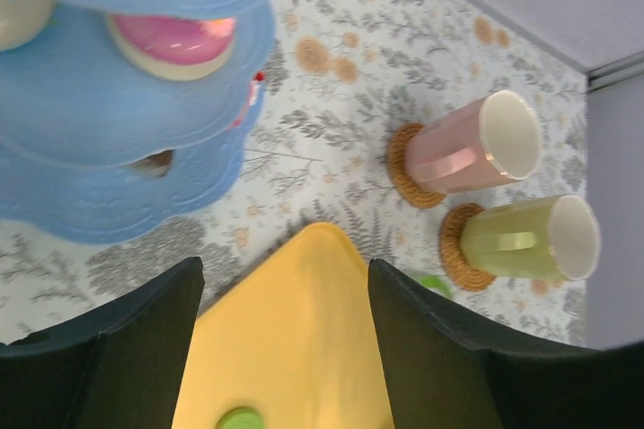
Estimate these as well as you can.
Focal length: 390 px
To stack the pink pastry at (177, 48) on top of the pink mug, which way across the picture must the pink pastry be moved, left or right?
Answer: right
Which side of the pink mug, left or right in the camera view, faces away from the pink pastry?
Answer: right
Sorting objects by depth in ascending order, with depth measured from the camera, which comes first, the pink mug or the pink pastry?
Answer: the pink pastry
